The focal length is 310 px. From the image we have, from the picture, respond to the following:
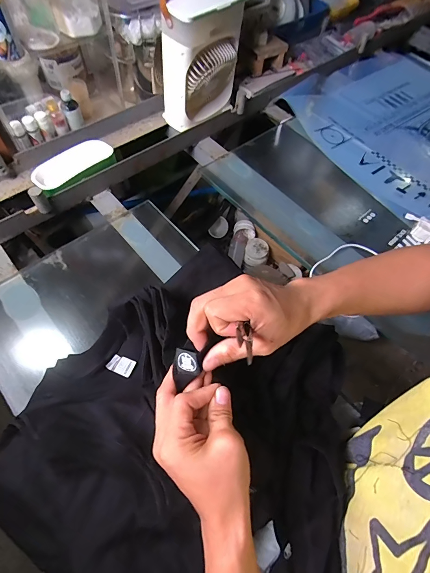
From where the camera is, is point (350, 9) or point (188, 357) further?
point (350, 9)

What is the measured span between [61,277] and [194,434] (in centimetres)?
44.3

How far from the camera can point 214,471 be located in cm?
24.8

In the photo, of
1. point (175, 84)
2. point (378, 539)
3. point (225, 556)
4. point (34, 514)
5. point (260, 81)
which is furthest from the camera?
point (260, 81)

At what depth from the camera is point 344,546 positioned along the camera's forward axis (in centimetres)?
31.2

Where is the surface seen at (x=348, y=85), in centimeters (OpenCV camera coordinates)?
(43.6, -65.6, 101.6)

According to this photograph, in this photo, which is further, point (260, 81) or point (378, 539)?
point (260, 81)

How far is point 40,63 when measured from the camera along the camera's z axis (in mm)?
729

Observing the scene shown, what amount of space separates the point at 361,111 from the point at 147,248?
2.619 feet

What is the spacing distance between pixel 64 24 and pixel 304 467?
2.756ft

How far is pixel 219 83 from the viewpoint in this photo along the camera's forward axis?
81.2cm

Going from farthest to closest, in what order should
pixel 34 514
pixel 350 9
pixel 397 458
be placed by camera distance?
pixel 350 9 → pixel 34 514 → pixel 397 458

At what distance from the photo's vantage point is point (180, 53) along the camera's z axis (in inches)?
25.88

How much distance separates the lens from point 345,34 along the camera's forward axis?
1.064 meters

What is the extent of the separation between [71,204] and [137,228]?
16.2 cm

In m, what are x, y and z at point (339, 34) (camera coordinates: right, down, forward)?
(0.421, -0.851, 1.051)

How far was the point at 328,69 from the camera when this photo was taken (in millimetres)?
1011

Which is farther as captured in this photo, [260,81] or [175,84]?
[260,81]

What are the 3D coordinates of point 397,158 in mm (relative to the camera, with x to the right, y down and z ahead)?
(472, -332, 806)

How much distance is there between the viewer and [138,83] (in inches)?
31.94

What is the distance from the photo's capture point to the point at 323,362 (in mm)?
471

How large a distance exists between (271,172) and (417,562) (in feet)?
4.377

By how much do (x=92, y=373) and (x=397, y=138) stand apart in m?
0.965
